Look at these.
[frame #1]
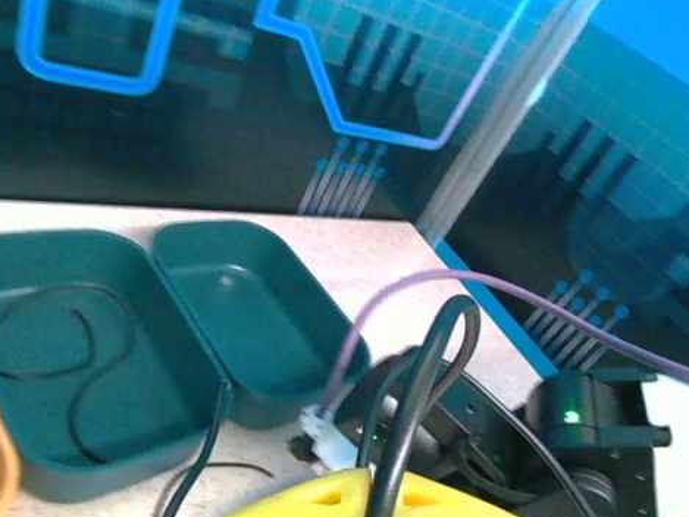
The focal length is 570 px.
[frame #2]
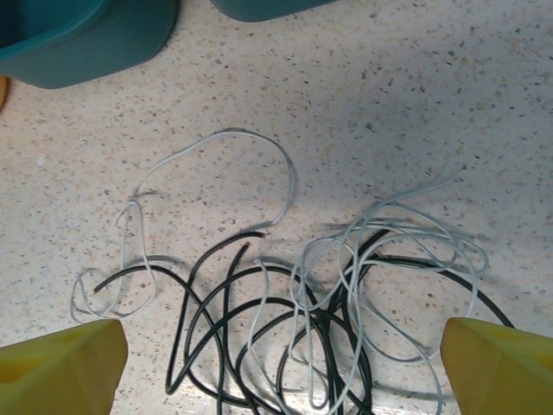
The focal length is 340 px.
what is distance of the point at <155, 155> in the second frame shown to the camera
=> roughly 23.7 centimetres
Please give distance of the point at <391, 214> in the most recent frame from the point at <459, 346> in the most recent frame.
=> roughly 11.0 centimetres
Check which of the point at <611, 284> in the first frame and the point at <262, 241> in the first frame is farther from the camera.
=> the point at <611, 284> in the first frame
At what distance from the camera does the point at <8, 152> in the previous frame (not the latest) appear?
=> roughly 59.7 centimetres
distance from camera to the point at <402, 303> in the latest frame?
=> roughly 18.5 centimetres
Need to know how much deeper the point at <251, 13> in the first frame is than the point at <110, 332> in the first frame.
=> roughly 9.4 centimetres
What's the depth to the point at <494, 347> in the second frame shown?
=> roughly 7.2 centimetres
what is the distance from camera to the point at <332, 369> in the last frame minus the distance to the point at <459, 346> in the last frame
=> roughly 9.2 centimetres
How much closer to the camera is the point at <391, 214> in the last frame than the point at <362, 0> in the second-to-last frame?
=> 49.7 centimetres
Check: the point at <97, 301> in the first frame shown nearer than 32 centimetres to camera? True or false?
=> false
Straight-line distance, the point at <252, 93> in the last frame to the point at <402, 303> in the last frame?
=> roughly 15.6 centimetres
